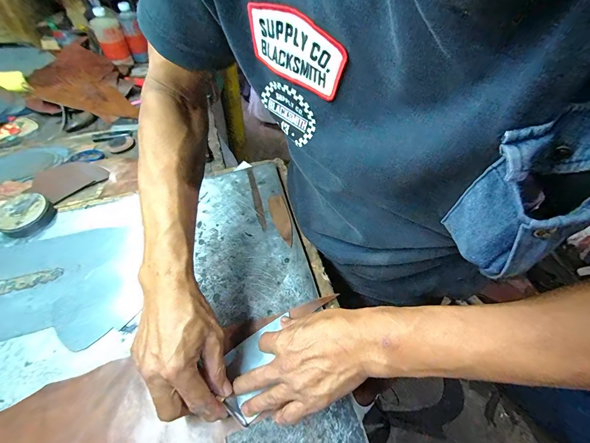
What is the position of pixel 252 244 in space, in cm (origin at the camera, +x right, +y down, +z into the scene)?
(-6.5, 3.4, 43.0)

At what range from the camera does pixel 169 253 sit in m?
0.281

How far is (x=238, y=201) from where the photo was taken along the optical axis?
18.87 inches

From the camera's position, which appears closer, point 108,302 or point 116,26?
point 108,302

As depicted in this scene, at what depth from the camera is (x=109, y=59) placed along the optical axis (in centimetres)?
85.9

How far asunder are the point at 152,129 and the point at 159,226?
0.355 ft

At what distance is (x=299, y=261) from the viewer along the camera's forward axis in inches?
16.00

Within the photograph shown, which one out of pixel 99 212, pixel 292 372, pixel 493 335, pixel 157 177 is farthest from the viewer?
pixel 99 212

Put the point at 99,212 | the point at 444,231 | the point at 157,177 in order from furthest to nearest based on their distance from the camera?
the point at 99,212
the point at 157,177
the point at 444,231

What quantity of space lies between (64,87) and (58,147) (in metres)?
0.260

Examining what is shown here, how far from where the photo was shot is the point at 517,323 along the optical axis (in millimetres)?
195

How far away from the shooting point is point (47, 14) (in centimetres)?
96.0

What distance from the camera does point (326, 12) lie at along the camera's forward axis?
166 millimetres

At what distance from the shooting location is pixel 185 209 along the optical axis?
1.017 ft

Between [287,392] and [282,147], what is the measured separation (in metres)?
1.880

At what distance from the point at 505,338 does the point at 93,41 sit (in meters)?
1.242

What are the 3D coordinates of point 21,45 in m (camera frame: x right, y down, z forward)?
(-0.844, -0.544, 0.872)

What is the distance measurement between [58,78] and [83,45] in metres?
0.198

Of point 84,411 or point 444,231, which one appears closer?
point 444,231

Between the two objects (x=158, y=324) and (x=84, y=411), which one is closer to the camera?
(x=158, y=324)

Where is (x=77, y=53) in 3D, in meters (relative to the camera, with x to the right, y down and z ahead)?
(-0.685, -0.529, 0.892)

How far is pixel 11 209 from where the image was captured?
455mm

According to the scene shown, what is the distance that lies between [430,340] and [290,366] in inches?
4.91
